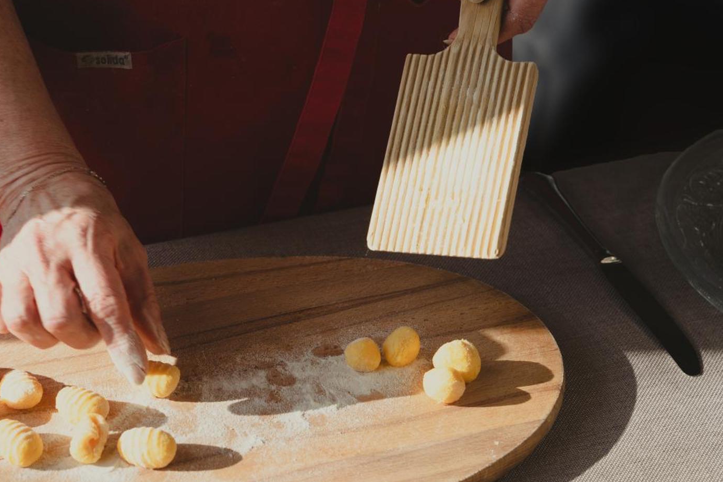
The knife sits 1.02 m from the camera.
